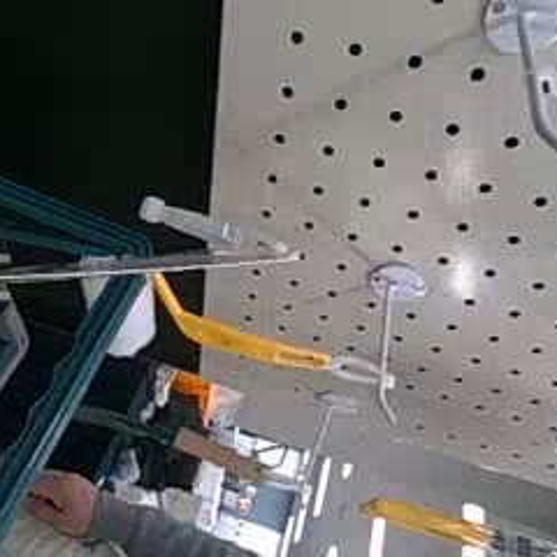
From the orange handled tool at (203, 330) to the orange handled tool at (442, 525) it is 26 cm.
